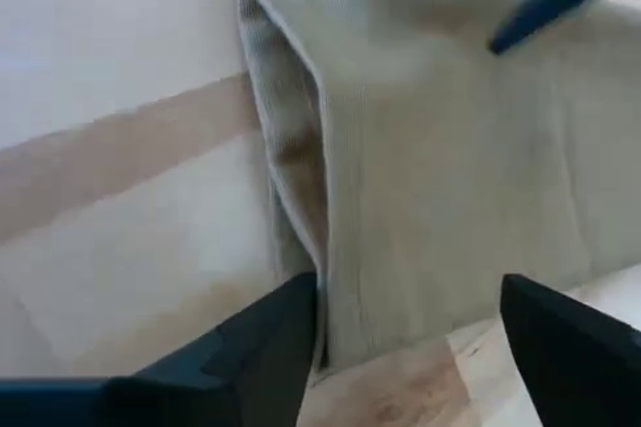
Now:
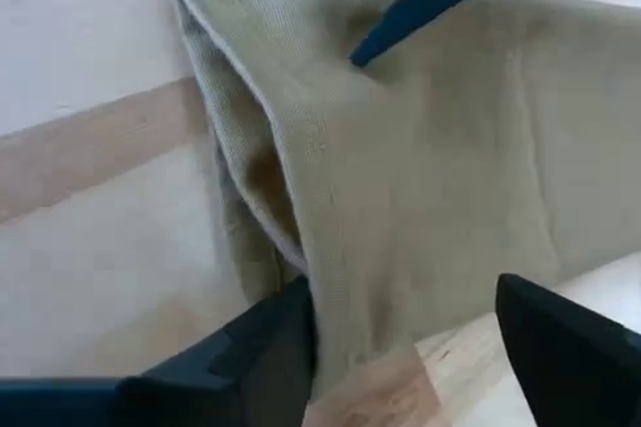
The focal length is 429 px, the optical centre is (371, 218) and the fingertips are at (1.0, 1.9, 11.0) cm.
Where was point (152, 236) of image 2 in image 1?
[201, 227]
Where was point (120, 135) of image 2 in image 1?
[179, 128]
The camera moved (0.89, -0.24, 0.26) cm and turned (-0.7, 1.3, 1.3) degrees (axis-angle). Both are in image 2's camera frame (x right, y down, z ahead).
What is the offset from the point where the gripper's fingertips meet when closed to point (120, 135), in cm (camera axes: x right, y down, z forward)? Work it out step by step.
Match in image 1: (179, 128)
Lens distortion: small
Without the rotation = (179, 128) rotated by (0.7, -1.3, -1.3) degrees = (165, 126)
Parallax in x = 165 − 120 = 45 px
Pixels from centre = 165 − 371 = -206 px
Depth = (focal length × move right − pixels from centre × move ahead) ÷ parallax = (429 × 0.89 − (-206) × 0.26) ÷ 45 = (381.81 − (-53.56)) ÷ 45 = 435.37 ÷ 45 = 9.7 cm
Right of the camera = (x − centre x) × depth ÷ focal length = (120 − 371) × 9.7 ÷ 429 = -5.7 cm
Down from the camera = (y − centre y) × depth ÷ focal length = (135 − 218) × 9.7 ÷ 429 = -1.9 cm
Offset = (right, down, depth) − fingertips = (-5.7, -1.9, 9.7) − (1.0, 1.9, 11.0) = (-6.7, -3.8, -1.3) cm
Between the fingers? no
